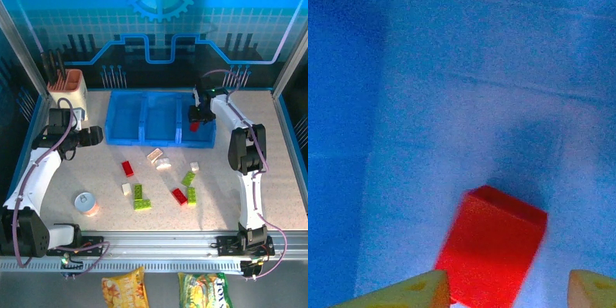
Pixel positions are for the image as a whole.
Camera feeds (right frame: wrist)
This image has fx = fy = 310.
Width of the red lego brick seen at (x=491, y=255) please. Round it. 3 cm
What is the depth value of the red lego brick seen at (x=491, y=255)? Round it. 11 cm
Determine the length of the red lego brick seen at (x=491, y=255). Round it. 5 cm
